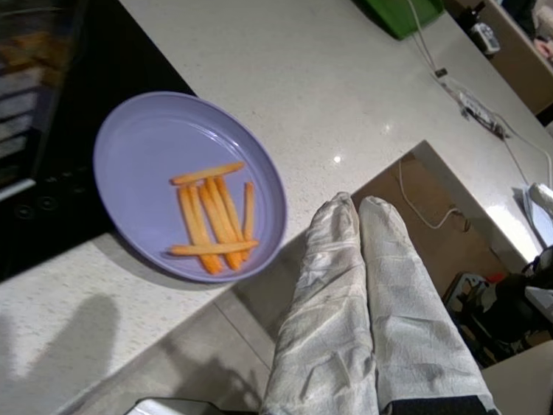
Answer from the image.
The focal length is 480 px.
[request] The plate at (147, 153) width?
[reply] 192mm
